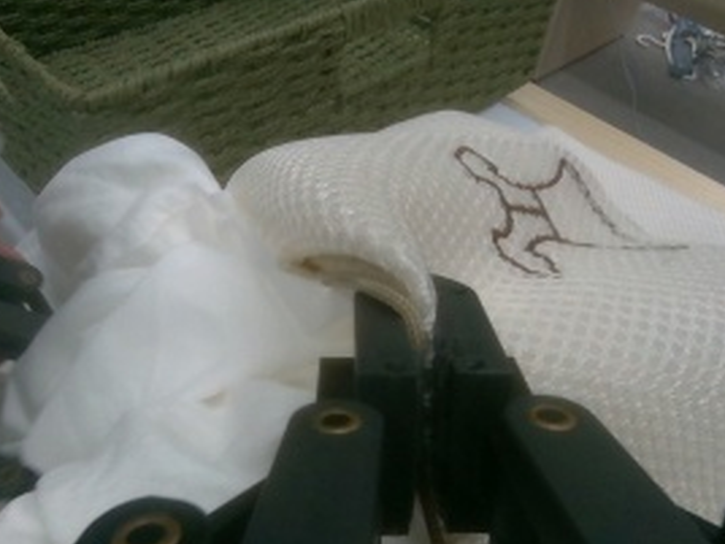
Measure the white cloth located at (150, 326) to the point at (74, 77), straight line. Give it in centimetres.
They're about 38.7 centimeters apart.
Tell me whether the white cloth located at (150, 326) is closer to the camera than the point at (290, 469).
No.
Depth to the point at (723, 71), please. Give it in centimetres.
Maybe 187.3 centimeters.
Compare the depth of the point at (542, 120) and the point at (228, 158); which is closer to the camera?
The point at (228, 158), I think.
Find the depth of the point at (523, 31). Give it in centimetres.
Around 43.8 centimeters.
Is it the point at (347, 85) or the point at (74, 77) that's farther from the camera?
The point at (74, 77) is further.
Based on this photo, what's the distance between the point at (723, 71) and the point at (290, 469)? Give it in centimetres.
I get 224.4 centimeters.
